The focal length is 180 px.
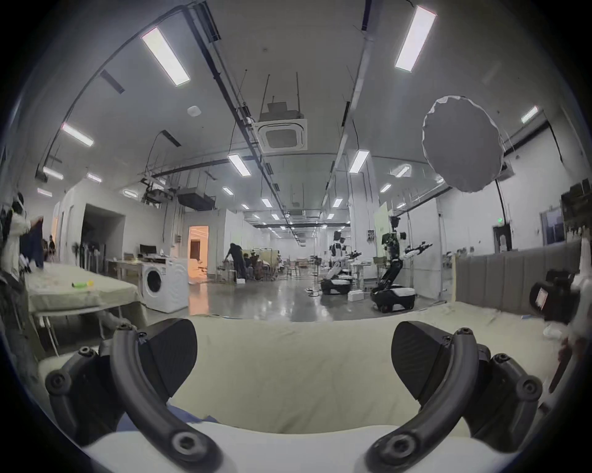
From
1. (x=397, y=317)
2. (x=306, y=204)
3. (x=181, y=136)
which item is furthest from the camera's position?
(x=306, y=204)

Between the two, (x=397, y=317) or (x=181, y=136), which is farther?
(x=181, y=136)

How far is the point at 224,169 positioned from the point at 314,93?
17.853ft

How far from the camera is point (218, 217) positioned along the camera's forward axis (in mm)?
7304

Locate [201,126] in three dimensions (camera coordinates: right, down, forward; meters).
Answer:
(-3.268, -3.843, 4.655)

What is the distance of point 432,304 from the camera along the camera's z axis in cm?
220.8

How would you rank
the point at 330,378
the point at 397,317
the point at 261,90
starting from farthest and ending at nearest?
the point at 261,90
the point at 397,317
the point at 330,378

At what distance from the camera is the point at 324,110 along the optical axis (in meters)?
4.47

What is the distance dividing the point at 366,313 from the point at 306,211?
279.30 inches

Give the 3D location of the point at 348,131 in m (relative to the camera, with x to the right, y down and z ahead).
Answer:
(1.459, -2.970, 4.190)

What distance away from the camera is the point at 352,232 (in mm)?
6467

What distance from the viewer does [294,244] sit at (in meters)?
8.46

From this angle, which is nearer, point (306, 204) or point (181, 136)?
point (181, 136)

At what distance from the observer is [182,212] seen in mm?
7167

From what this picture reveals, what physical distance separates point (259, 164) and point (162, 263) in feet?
12.87

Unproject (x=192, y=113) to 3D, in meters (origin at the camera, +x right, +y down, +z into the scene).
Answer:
(-1.810, -2.173, 2.209)

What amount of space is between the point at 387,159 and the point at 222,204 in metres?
8.24

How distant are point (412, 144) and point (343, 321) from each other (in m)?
7.70

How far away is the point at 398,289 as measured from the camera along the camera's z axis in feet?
7.76

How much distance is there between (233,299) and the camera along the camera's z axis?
3593mm

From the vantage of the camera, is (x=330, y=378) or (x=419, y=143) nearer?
(x=330, y=378)

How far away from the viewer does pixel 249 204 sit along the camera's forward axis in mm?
8807

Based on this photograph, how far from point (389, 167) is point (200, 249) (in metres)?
9.71
